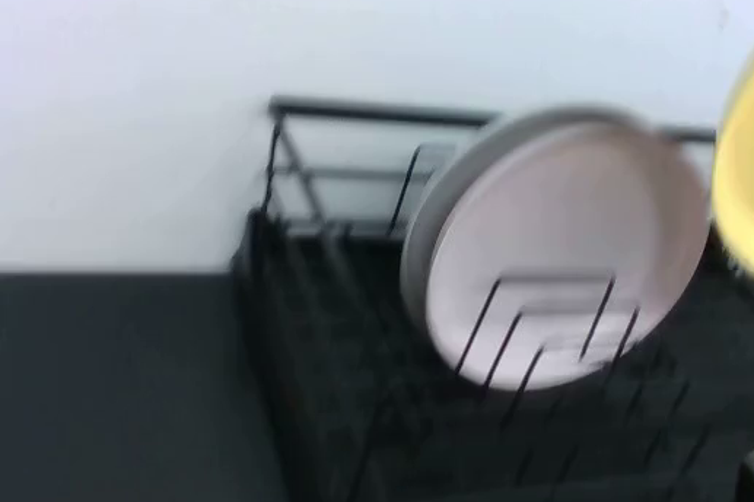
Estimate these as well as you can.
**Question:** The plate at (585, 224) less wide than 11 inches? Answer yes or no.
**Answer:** Yes

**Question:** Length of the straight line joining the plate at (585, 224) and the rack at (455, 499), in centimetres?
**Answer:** 18.3 centimetres

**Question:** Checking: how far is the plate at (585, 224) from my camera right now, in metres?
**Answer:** 0.539 metres

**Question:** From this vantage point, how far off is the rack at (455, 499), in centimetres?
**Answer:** 49.4 centimetres

